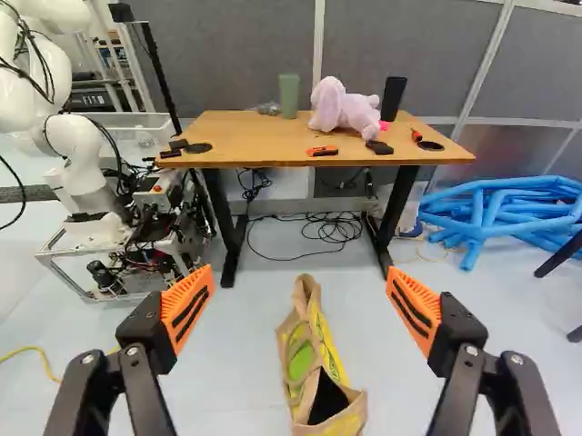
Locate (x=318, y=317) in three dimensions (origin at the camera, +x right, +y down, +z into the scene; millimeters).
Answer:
(73, 338, 817)

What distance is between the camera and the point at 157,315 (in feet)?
0.39

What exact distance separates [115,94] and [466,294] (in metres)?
4.01

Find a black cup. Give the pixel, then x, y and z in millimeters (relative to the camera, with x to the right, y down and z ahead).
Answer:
(393, 97), at (405, -563, 931)

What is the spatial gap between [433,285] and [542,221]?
29.18 inches

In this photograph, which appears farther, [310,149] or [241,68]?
[241,68]

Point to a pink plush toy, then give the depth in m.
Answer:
[344,107], 0.799 m

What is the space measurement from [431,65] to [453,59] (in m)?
0.10

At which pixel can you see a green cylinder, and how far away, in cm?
(289,95), 90.5 cm

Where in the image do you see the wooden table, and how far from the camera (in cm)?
(250, 145), 73.1 cm

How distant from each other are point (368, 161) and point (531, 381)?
0.67m

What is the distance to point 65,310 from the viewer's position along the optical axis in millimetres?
1013

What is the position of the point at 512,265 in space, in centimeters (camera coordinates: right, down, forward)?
(125.4, 22.3, 125.5)

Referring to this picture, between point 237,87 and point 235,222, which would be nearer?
point 237,87

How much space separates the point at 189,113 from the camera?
41.65 inches

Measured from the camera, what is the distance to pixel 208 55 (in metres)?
0.92

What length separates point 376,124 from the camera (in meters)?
0.78

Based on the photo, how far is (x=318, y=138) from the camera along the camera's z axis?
800 mm

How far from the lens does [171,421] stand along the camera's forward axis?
80 millimetres

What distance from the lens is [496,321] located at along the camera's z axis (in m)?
1.00

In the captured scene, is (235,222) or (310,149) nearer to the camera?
(310,149)

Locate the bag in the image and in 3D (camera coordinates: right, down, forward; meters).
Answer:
[313,363], at (0.041, 0.400, 0.635)
